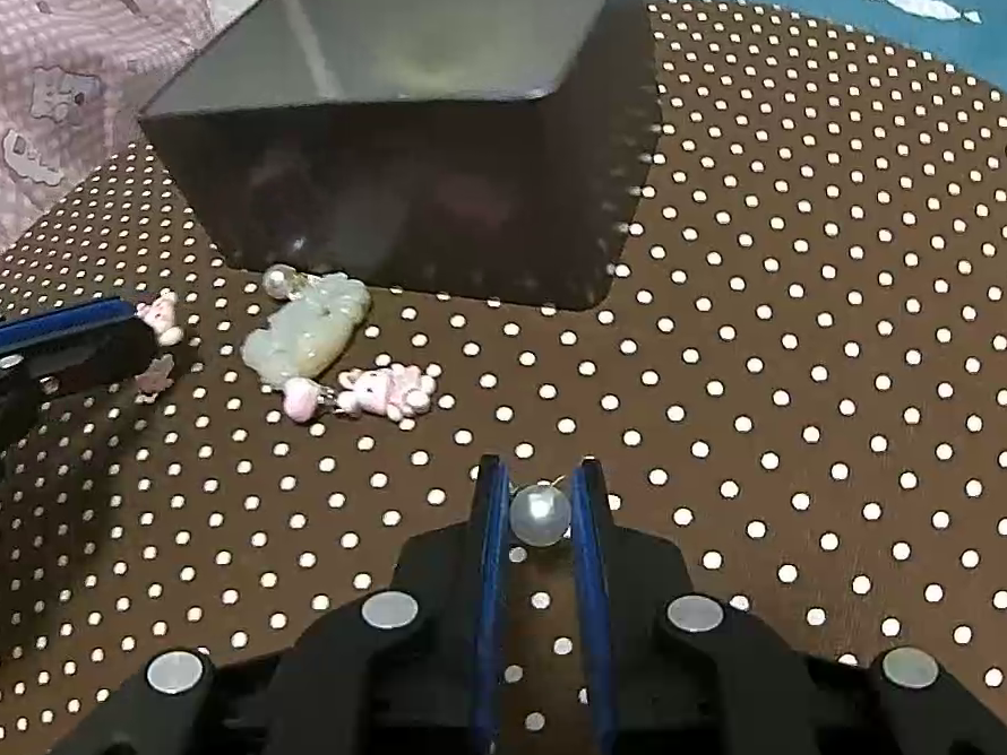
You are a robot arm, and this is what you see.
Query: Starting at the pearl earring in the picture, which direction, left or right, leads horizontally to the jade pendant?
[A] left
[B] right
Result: [A] left
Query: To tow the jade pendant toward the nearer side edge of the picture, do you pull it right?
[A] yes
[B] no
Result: [B] no
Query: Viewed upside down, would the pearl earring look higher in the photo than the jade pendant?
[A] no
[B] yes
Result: [B] yes
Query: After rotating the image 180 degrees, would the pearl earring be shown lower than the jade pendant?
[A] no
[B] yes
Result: [A] no
